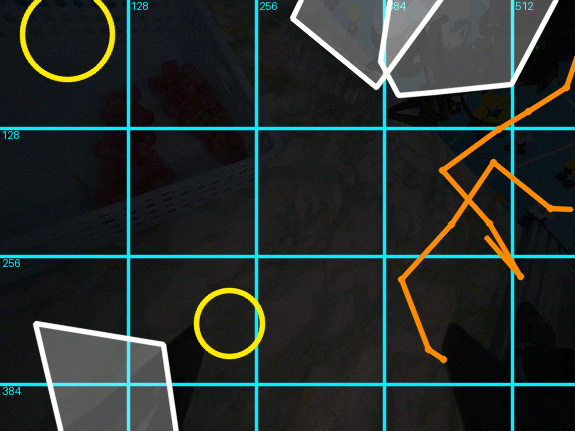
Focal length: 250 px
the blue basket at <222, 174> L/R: left
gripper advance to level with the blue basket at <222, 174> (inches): 6
